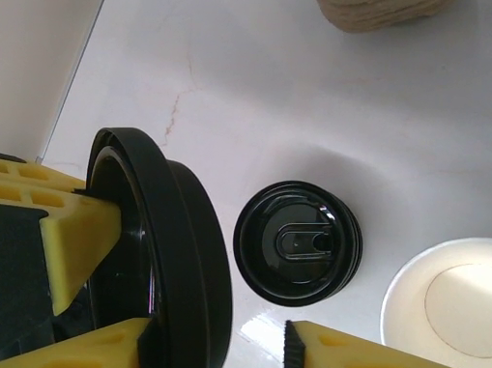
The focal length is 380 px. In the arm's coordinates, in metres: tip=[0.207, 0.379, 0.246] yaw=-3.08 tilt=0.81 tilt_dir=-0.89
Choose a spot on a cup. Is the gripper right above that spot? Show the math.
Cup: at (460, 302)
Where the gripper would land: (222, 336)
Error right in the picture ≈ 0.054 m
Error up in the picture ≈ -0.007 m, after correcting for the viewing angle (in raw pixels, the point is above the landing spot)
Picture right, in the arm's axes = (cos(yaw), sin(yaw)) = (cos(-3.08), sin(-3.08)) = (-0.998, -0.062)
Picture up, in the arm's axes = (-sin(yaw), cos(yaw)) = (0.062, -0.998)
Move = error right * picture right + error up * picture up = 0.054 * (-0.998, -0.062) + (-0.007) * (0.062, -0.998) = (-0.054, 0.004) m
Target = tip + move = (0.207, 0.379) + (-0.054, 0.004) = (0.153, 0.383) m
Distance to move = sqrt((-0.054)^2 + 0.004^2) = 0.054 m
Lined up (within 0.02 m)? 0.054 >= 0.02, so no
